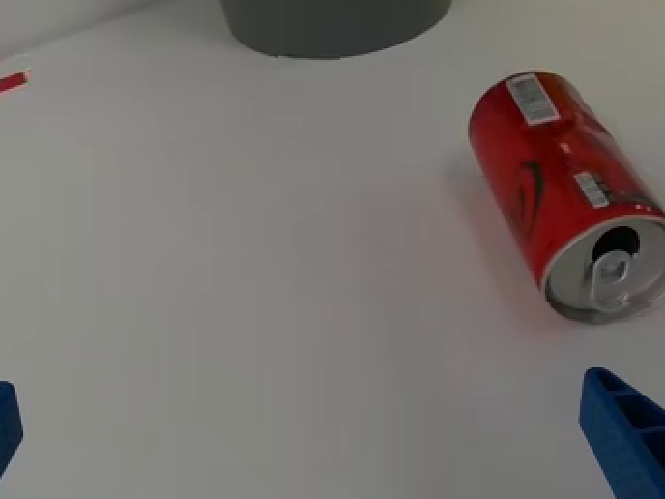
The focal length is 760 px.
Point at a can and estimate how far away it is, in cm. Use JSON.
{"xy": [569, 194], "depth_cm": 27.3}
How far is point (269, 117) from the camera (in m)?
0.430
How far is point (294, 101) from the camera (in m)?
0.440
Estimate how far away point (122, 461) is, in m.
0.262
